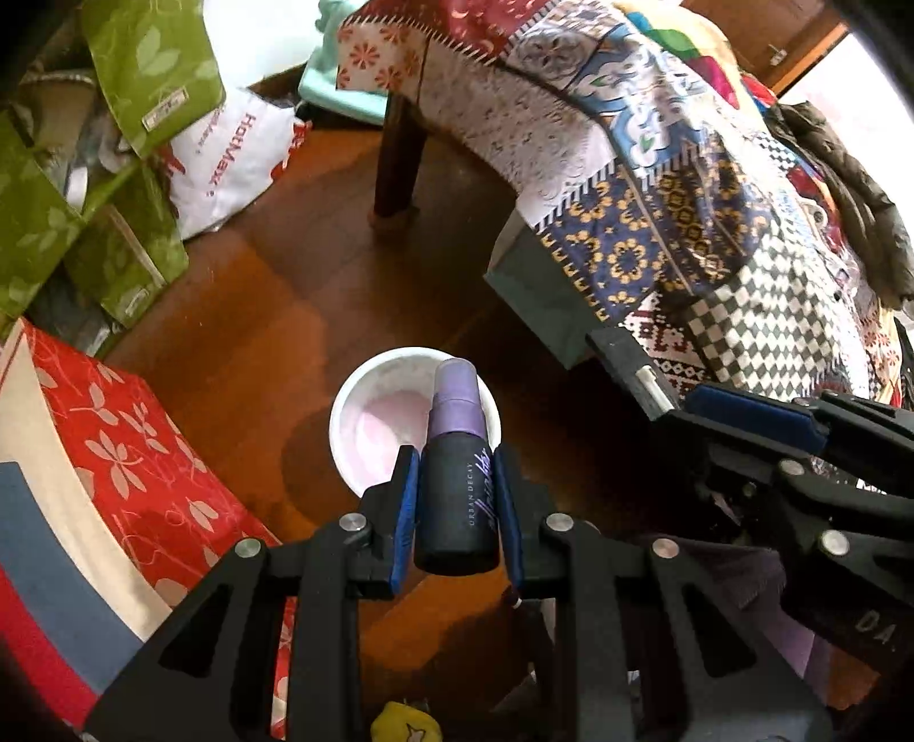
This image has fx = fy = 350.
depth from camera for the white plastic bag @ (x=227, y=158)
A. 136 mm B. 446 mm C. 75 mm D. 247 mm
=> B
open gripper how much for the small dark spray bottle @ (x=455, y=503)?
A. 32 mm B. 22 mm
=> B
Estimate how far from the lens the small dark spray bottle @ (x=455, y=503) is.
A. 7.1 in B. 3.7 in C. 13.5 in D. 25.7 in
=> B
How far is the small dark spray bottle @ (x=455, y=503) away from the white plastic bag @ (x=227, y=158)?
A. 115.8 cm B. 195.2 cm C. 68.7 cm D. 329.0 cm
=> C
